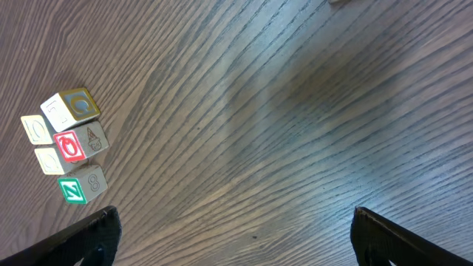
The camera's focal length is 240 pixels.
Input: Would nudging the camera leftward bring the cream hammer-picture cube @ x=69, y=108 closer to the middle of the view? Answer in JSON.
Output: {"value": "yes"}
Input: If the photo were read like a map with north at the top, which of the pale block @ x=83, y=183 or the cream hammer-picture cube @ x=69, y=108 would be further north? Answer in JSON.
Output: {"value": "the cream hammer-picture cube"}
